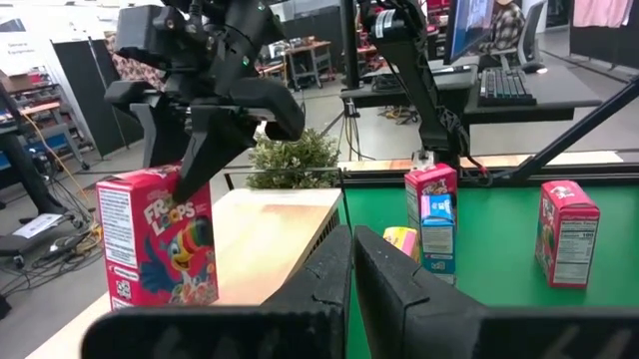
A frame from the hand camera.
Q: Which lies at a shorter distance from the camera: point column 407, row 118 or point column 249, row 277?
1) point column 407, row 118 2) point column 249, row 277
A: 2
Q: Seen from the camera, which is farther off, point column 562, row 89 or point column 44, row 49?
1) point column 44, row 49 2) point column 562, row 89
A: 1
Q: In the actual world, point column 58, row 62 is how far from point column 464, row 227?
1) 5.57 meters 2) 3.09 meters 3) 10.04 meters
A: 1
Q: depth of point column 464, row 227
1) 0.32 meters 2) 0.58 meters
A: 2
Q: Looking at this photo, is point column 541, row 230 or point column 58, row 62 farther from where the picture was taken?
1) point column 541, row 230 2) point column 58, row 62
A: 2
Q: distance from point column 249, row 277 to point column 407, row 118?
1) 1.94 meters 2) 4.07 meters
A: 2
